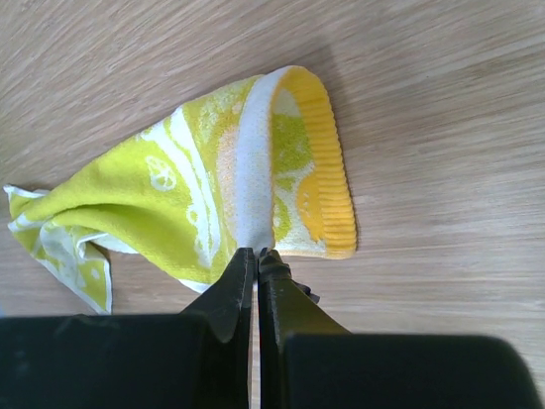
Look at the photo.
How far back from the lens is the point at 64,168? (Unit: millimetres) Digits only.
387
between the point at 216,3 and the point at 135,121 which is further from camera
point at 135,121
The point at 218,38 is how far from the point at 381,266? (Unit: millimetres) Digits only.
170
